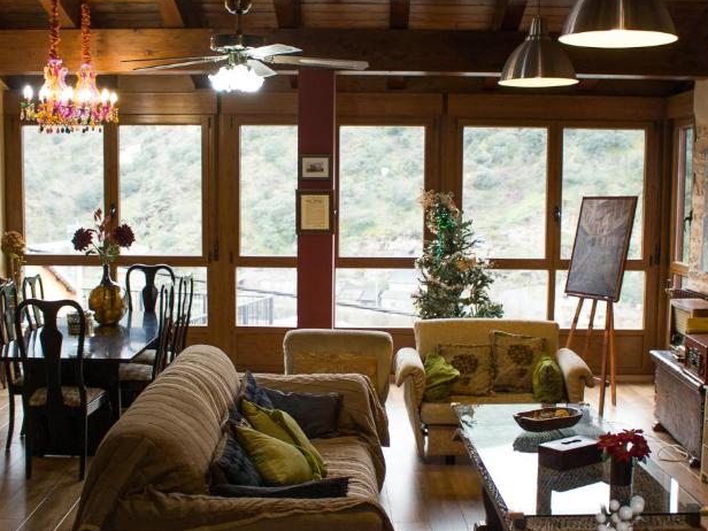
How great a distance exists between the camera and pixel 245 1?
4.86 meters

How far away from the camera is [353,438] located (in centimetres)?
468

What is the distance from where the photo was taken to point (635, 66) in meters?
7.18

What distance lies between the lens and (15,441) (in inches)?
250

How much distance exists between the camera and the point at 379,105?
8.46m

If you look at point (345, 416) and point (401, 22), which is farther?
point (401, 22)

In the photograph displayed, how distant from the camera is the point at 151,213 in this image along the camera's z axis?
8637mm

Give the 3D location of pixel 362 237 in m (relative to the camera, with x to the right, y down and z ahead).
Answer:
(0.08, -0.26, 8.62)

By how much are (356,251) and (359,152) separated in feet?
3.01

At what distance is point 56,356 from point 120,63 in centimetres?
289

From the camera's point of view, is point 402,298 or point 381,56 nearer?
point 381,56

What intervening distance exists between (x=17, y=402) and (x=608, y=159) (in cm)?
561

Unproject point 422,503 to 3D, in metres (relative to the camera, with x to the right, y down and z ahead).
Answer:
(0.38, 1.33, 5.12)

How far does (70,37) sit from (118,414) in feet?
10.1

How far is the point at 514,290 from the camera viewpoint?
8657 millimetres

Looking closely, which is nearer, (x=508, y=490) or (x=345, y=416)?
(x=508, y=490)

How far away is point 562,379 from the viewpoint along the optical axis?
18.9 feet

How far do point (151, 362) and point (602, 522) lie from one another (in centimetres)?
562

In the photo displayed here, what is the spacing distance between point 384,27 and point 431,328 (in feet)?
8.59

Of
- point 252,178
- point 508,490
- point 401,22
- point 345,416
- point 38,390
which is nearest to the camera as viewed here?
point 508,490

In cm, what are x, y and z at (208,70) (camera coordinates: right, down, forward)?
(-97, -130, 620)

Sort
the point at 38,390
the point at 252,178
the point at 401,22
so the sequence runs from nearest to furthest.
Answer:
the point at 38,390, the point at 401,22, the point at 252,178

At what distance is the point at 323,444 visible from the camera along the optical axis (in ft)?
15.0
